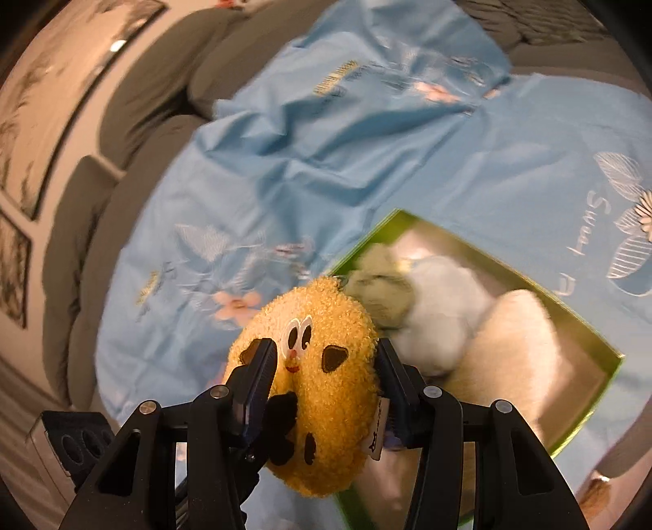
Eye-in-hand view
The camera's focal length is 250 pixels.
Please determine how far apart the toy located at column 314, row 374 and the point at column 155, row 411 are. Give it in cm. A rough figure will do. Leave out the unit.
7
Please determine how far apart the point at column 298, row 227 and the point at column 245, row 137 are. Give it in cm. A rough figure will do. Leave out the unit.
19
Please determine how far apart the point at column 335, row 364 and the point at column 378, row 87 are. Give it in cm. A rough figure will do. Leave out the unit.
41
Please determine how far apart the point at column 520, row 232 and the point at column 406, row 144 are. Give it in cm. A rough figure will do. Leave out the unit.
26
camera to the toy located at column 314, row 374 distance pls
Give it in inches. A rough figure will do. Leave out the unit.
4
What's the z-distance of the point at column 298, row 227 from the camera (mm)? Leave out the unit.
407
